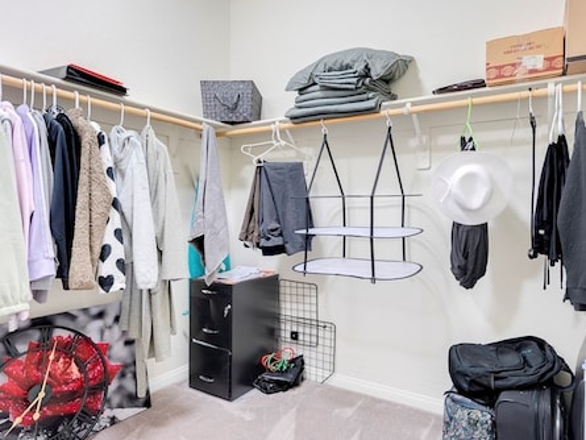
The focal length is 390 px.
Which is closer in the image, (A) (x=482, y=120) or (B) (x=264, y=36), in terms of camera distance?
(A) (x=482, y=120)

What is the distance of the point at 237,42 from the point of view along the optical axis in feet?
10.3

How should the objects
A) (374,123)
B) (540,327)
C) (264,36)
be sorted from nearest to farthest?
(540,327) < (374,123) < (264,36)

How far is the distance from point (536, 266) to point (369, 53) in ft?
4.87

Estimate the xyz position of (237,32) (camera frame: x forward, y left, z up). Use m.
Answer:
(3.14, 0.43, 1.48)

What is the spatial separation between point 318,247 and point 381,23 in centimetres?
149

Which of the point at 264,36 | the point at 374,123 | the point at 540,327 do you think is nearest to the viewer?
the point at 540,327

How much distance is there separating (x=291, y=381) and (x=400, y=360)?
0.73m

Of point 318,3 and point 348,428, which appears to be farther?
point 318,3

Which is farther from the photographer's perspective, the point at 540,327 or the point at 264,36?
the point at 264,36

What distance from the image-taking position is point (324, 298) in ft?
8.78

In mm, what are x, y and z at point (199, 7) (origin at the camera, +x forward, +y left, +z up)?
(2918, 673, 1550)

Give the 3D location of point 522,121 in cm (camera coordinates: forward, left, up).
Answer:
(197, -120, 51)

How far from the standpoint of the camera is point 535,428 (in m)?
1.54

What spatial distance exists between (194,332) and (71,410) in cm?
79

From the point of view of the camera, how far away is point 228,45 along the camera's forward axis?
3.17m

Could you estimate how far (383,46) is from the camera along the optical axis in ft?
7.94

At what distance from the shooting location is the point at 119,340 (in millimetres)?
2308

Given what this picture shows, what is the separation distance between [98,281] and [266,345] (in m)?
1.34

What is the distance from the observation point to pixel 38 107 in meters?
2.05

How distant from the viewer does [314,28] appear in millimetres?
2721

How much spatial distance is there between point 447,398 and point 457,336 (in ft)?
1.40

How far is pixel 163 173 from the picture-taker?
6.79 feet
